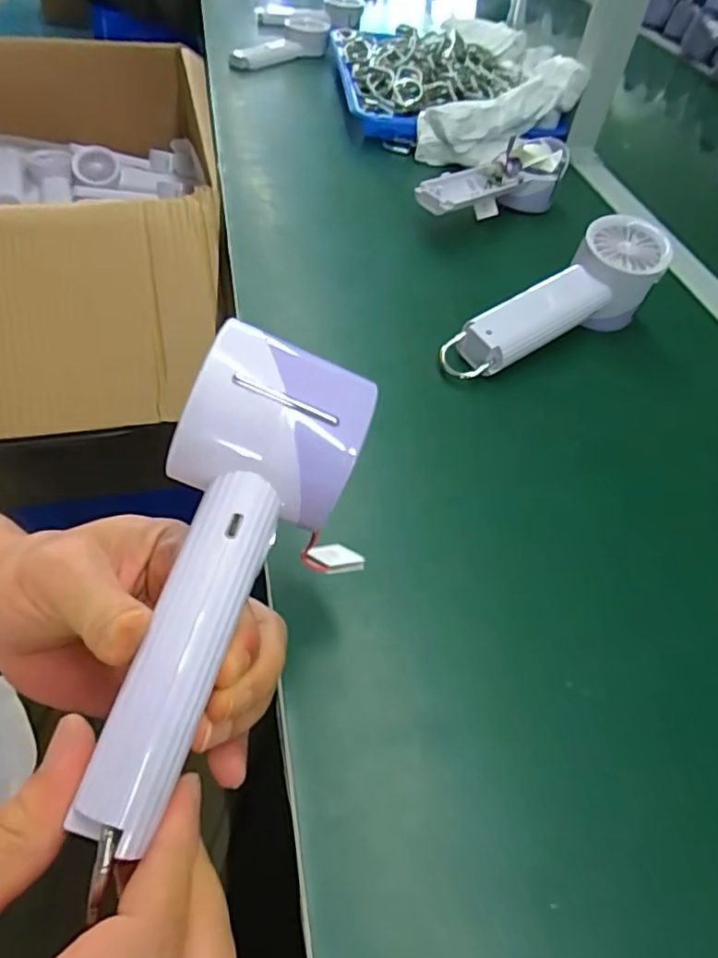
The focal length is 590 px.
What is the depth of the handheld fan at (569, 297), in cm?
41.7
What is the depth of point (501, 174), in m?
0.521
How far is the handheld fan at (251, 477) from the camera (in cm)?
19.4
